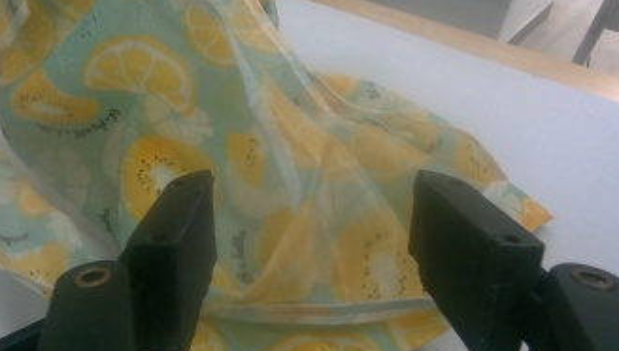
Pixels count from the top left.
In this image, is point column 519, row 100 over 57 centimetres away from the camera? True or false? false
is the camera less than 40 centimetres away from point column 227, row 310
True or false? true
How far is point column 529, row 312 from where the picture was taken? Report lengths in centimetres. 7.3 centimetres
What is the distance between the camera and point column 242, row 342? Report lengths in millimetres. 188 millimetres
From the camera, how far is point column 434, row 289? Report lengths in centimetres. 9.2 centimetres
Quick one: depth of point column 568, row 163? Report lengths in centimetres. 30.9 centimetres
